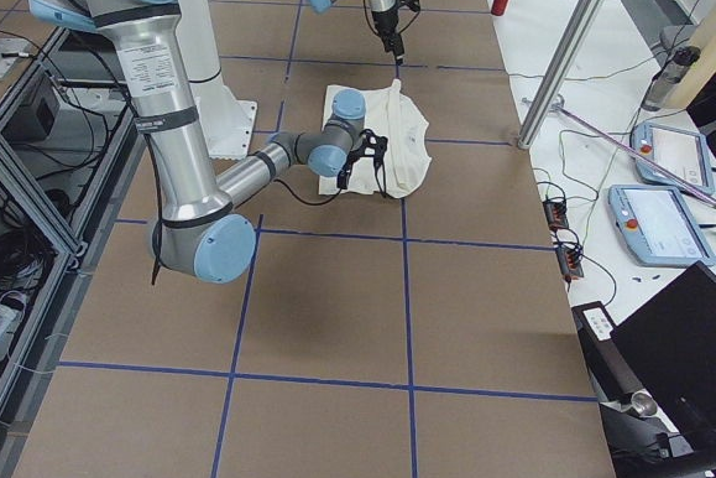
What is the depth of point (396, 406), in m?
0.980
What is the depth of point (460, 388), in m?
1.003
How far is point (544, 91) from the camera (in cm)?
127.0
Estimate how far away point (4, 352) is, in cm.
178.9
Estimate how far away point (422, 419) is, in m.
0.964
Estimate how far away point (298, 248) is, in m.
1.215
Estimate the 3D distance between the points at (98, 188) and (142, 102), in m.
1.898
